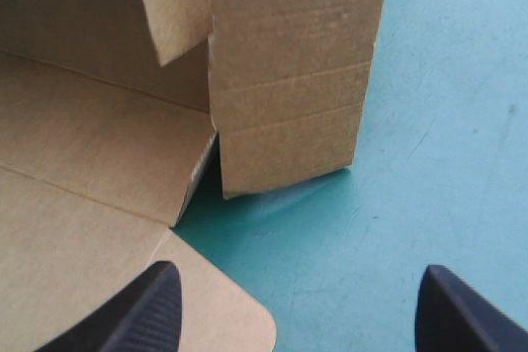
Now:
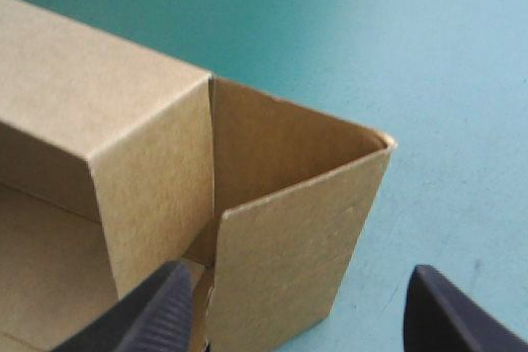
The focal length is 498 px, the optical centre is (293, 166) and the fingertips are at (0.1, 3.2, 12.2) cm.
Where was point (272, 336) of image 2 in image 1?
[287, 159]
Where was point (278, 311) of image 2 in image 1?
[290, 119]
